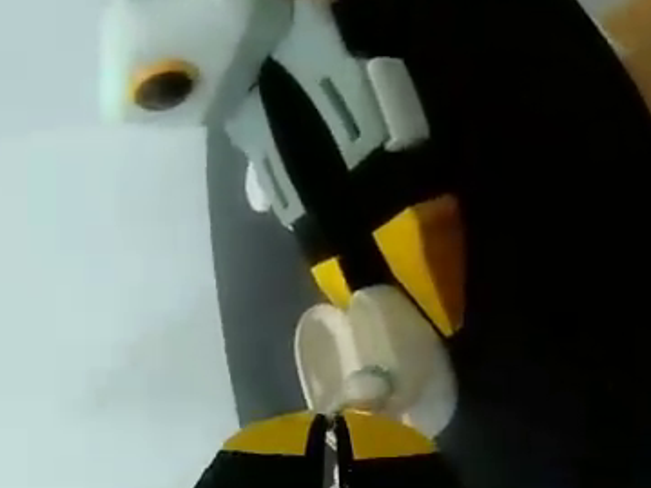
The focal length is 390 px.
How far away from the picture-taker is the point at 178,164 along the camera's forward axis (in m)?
0.76

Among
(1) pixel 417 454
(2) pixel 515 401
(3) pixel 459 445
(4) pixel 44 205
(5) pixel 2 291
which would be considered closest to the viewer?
(1) pixel 417 454

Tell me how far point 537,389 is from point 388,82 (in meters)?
0.11

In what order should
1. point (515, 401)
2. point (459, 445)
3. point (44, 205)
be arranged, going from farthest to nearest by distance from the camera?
1. point (44, 205)
2. point (459, 445)
3. point (515, 401)

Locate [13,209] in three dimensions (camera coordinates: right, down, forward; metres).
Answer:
(-0.616, -0.064, 0.571)

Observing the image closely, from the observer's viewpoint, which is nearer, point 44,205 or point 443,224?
point 443,224

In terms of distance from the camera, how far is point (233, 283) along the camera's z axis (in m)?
0.56

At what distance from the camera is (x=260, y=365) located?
1.432 feet

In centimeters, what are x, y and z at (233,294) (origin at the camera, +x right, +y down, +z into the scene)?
(-13.8, 7.6, 55.9)

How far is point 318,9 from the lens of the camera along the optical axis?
120mm

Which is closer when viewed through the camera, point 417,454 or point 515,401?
point 417,454

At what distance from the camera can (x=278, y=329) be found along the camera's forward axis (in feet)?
1.18

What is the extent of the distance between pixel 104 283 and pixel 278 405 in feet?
1.45

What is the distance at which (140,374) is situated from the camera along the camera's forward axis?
0.60m

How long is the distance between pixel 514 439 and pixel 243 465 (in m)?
0.10

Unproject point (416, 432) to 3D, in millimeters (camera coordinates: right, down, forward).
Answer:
(24, 51, 94)

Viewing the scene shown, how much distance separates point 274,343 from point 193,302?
37.5 centimetres

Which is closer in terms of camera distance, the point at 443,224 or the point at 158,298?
the point at 443,224

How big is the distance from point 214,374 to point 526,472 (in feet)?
2.10

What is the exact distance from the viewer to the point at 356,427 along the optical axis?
0.10 m

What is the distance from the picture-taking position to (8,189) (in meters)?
0.57

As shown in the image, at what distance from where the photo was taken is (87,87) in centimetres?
63.1

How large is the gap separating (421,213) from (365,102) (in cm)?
4.1
